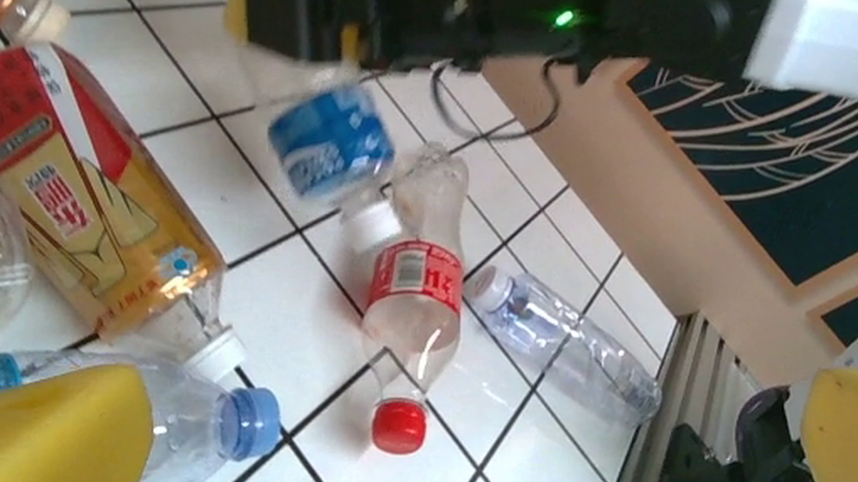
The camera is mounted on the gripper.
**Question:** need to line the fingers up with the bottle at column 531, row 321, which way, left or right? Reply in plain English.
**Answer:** From the hand's current position, the bottle at column 531, row 321 is to the right.

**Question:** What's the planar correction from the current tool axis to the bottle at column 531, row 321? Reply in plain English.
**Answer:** To center the bottle at column 531, row 321 on the tool axis, the gripper moves 0.046 metres right and 0.265 metres down.

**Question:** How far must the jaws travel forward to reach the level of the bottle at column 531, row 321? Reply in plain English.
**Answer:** The along-axis distance from the fingertips to the bottle at column 531, row 321 works out to 0.331 metres.

